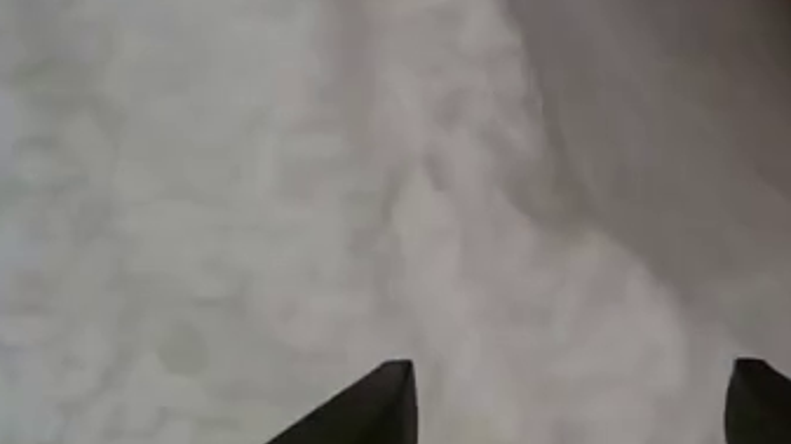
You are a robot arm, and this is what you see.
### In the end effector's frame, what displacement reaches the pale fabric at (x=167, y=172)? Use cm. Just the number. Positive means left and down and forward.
(11.5, 0.0, 13.8)

